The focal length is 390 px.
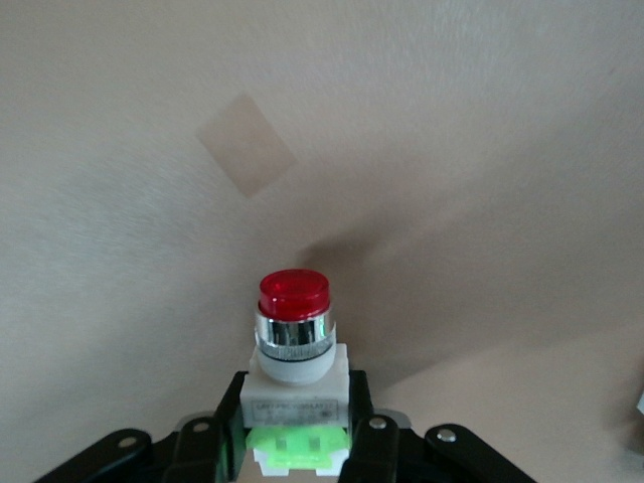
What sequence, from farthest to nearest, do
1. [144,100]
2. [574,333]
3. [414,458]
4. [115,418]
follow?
[115,418] → [574,333] → [144,100] → [414,458]

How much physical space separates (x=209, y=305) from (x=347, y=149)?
0.081m

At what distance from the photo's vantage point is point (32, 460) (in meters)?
0.184

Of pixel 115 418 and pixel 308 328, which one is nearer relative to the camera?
pixel 308 328

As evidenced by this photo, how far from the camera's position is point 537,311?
151 mm

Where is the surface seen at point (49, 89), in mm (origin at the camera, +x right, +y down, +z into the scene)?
(-93, -53, 130)

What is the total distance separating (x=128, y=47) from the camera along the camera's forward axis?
0.412 feet

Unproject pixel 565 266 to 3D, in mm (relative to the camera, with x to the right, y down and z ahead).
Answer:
(90, 8, 145)

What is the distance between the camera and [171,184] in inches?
5.50

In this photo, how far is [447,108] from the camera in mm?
129

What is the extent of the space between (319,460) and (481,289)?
8.6 centimetres

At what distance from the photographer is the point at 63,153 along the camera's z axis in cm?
13.7

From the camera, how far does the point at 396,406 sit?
0.549 feet

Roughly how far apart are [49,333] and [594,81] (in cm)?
22.4

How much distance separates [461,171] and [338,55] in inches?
2.23

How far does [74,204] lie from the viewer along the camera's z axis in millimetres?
143

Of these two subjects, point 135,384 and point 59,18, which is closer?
point 59,18

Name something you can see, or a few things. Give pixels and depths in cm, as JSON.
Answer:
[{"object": "red button", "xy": [294, 343], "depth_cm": 12.8}]
